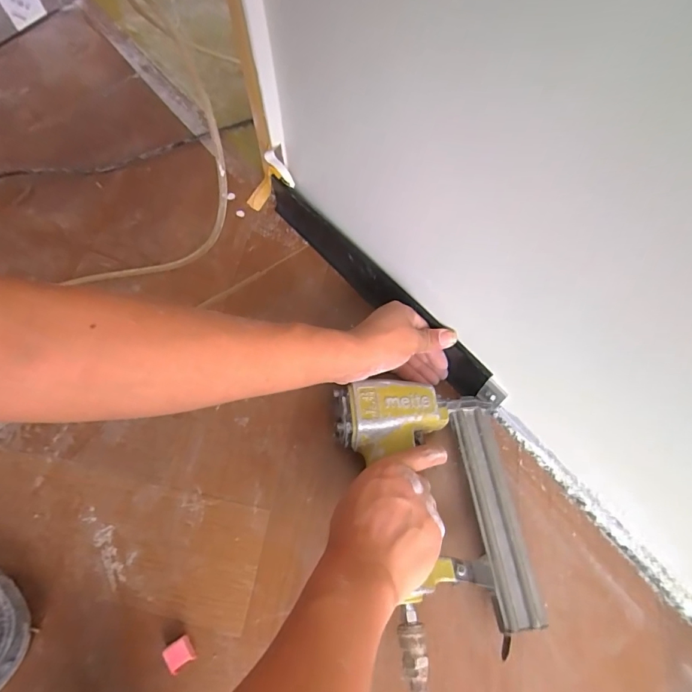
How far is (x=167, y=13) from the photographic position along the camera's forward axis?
2.861 ft

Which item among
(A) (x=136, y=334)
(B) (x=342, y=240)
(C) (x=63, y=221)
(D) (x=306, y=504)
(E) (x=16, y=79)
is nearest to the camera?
(A) (x=136, y=334)

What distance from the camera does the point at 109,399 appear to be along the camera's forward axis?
27.9cm

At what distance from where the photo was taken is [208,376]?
311 millimetres

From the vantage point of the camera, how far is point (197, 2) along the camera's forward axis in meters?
0.887

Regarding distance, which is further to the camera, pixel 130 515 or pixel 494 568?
pixel 130 515

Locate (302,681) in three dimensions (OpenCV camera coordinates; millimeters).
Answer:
(-23, 178, 219)

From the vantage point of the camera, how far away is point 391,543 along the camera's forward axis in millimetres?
324

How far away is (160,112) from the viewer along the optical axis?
0.730 metres

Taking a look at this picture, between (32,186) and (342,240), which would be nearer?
(342,240)

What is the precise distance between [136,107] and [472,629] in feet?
3.003

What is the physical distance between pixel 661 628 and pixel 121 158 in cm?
90.0

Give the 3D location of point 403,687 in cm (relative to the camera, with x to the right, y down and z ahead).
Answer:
(4.9, 29.1, 35.3)

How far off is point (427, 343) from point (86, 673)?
438 mm

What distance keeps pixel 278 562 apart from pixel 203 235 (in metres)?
0.436

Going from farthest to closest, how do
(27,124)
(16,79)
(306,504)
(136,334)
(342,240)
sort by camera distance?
(16,79) > (27,124) > (342,240) > (306,504) > (136,334)

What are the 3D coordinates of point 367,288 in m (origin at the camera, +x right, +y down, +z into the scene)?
(0.028, -0.073, 0.524)

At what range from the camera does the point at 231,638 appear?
0.373 metres

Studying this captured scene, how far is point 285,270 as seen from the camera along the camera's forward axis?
1.864 feet

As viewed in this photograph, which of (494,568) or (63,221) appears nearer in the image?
(494,568)

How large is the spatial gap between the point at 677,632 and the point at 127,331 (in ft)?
1.728

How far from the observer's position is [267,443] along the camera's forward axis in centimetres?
46.1

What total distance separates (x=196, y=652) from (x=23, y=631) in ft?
0.494
